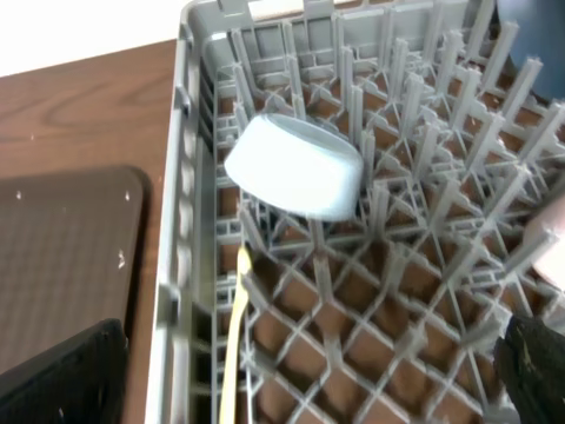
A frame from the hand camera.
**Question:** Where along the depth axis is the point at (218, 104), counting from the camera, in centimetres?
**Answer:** The depth is 45.8 centimetres.

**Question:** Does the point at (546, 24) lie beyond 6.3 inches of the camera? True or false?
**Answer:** true

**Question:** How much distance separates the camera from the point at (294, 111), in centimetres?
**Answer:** 42.4 centimetres or so.

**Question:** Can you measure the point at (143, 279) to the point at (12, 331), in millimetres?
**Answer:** Roughly 125 millimetres in a straight line.

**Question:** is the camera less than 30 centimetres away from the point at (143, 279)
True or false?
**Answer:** false

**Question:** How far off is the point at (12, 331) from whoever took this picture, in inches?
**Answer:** Close to 14.5 inches.

